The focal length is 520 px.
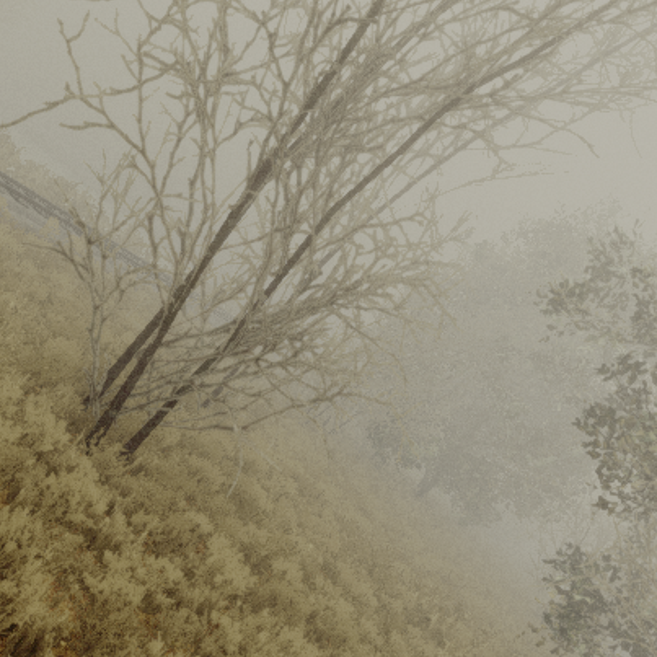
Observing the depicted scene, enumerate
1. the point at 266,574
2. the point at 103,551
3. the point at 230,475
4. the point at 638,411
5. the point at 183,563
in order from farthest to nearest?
the point at 638,411, the point at 230,475, the point at 266,574, the point at 183,563, the point at 103,551

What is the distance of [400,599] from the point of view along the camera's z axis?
10.1 metres

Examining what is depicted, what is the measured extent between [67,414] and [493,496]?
2338 centimetres

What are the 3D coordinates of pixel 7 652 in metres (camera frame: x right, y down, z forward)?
(-2.33, 2.35, 3.67)

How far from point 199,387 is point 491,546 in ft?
104

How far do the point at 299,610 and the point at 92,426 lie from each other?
3.69 m

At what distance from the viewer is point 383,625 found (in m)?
8.57

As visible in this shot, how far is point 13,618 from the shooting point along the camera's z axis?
141 inches

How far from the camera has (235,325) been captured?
7676 mm

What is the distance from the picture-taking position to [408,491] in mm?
25321

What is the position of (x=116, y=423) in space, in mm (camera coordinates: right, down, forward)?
(-2919, 1304, 7044)

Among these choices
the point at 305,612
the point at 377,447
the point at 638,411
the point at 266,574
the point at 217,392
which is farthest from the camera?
the point at 377,447

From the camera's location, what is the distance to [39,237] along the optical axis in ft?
47.8

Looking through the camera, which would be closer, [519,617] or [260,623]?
[260,623]

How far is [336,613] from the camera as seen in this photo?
7036 millimetres

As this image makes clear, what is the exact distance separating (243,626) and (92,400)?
3.62 metres

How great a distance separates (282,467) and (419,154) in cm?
776

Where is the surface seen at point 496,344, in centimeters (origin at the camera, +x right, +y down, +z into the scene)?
(733, 74, 2318)

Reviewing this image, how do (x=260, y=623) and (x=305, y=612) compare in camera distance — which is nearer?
(x=260, y=623)

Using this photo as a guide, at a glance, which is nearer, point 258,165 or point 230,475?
point 258,165
